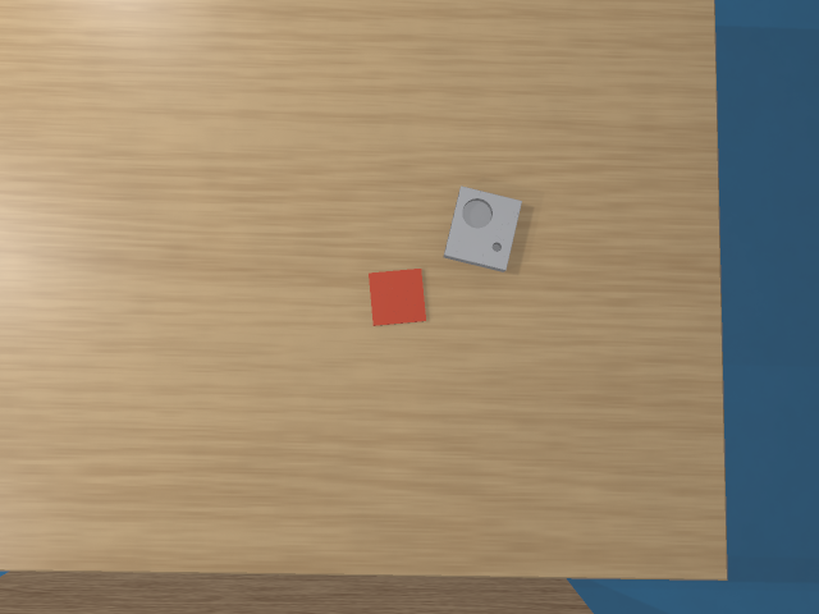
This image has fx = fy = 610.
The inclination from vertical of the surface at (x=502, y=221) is 90 degrees.
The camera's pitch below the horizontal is 85 degrees.
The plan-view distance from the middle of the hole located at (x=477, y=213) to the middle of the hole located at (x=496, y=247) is 0.036 metres.
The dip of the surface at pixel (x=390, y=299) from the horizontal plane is 0 degrees.
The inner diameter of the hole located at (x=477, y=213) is 0.028 metres.
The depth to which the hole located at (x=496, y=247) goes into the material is 0.008 metres.
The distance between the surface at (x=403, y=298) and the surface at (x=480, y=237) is 0.091 metres.
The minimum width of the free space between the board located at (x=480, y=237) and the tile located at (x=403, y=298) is 0.023 metres.
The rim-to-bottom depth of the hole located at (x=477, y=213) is 0.008 metres.
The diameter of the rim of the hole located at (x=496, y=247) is 0.009 metres.
